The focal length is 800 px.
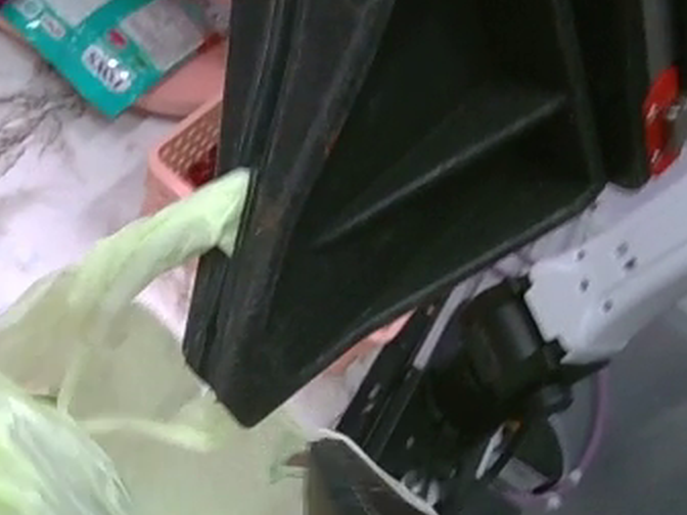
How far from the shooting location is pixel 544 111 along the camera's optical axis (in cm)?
14.2

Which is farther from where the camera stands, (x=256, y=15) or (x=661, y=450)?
(x=661, y=450)

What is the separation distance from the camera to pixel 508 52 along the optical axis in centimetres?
14.3

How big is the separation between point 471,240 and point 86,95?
52.2cm

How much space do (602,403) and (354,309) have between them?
61.0 centimetres

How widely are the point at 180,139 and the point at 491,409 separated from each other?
0.290m

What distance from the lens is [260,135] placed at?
140 millimetres

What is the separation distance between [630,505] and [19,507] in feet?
2.131

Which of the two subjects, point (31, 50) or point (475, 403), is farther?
point (31, 50)

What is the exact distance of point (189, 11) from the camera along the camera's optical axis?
0.680 m

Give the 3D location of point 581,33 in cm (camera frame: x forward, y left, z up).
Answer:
(13.5, -3.6, 3.4)

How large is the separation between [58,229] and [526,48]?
0.496 m

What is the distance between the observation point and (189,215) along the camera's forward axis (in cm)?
13.7

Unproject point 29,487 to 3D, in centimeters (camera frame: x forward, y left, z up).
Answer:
(10.5, 4.4, -3.2)

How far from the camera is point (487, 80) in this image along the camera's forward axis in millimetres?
148

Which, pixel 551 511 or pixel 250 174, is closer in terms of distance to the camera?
pixel 250 174

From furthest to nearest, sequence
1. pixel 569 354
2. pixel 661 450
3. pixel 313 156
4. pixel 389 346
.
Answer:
1. pixel 661 450
2. pixel 389 346
3. pixel 569 354
4. pixel 313 156

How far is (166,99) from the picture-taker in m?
0.652

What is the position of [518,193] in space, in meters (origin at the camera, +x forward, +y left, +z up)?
(0.156, -0.032, 0.011)

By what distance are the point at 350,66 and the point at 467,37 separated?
3.0 centimetres

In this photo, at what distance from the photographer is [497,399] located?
53.8cm

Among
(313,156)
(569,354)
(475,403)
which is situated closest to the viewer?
(313,156)

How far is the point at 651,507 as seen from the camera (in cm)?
67.0
